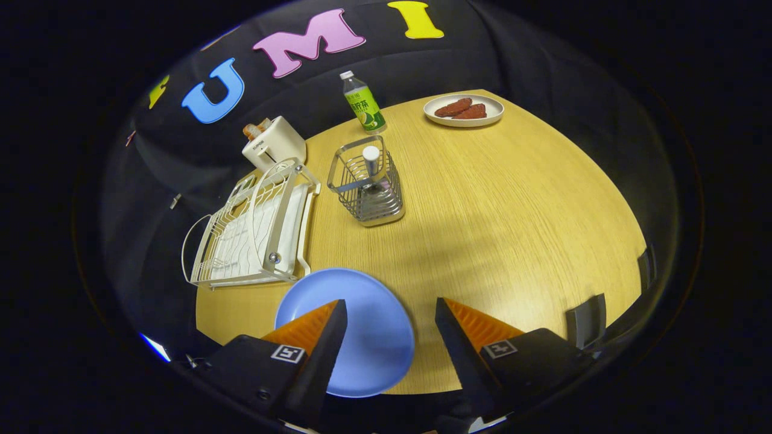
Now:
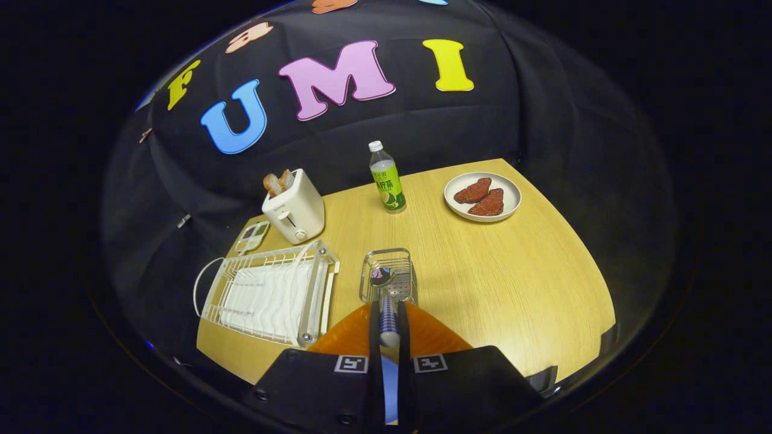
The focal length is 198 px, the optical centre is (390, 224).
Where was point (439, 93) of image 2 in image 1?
[410, 40]
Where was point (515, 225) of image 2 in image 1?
[503, 130]
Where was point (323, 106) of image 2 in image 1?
[297, 63]
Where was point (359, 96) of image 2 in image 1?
[331, 49]
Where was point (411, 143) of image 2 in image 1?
[387, 80]
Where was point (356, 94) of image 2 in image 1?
[328, 48]
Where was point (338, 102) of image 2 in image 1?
[311, 57]
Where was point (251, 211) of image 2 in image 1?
[239, 174]
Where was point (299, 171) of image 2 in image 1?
[278, 117]
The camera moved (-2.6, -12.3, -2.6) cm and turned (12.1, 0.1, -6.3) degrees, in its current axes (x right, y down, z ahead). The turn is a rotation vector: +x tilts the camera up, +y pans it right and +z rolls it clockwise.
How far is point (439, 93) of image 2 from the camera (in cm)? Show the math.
Match in image 1: (410, 40)
Lens distortion: too large to triangulate
Estimated depth ≈ 52.0 cm
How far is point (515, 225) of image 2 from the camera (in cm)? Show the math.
Match in image 1: (503, 130)
Lens distortion: too large to triangulate
Estimated depth ≈ 36.3 cm
